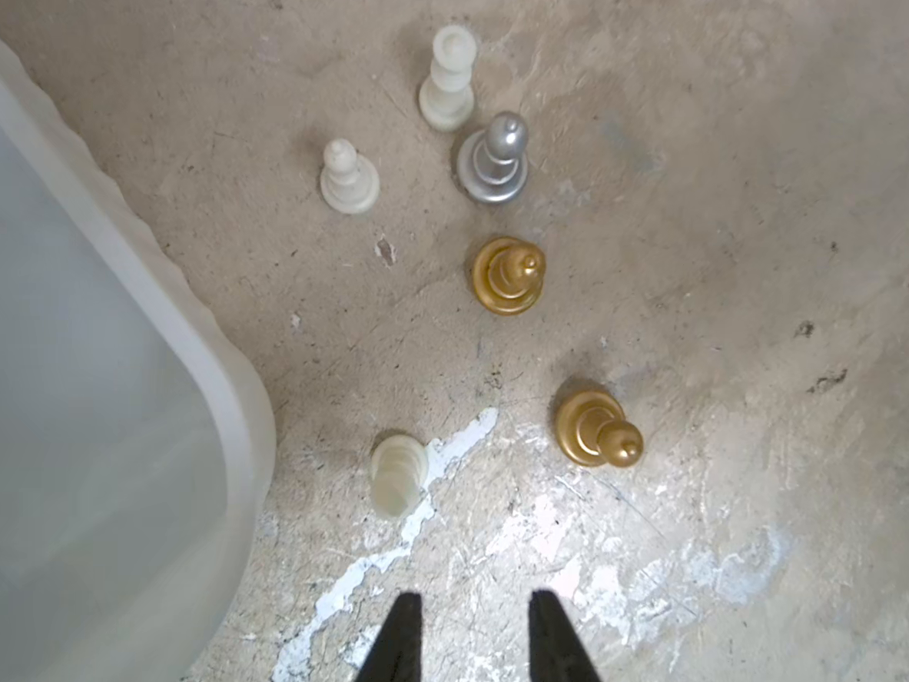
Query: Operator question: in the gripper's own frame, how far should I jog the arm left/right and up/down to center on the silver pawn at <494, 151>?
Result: Right: 0.4 centimetres; up: 6.3 centimetres
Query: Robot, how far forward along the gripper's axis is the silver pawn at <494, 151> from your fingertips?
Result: ~9.7 centimetres
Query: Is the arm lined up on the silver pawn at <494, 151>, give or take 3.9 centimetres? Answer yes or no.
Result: No
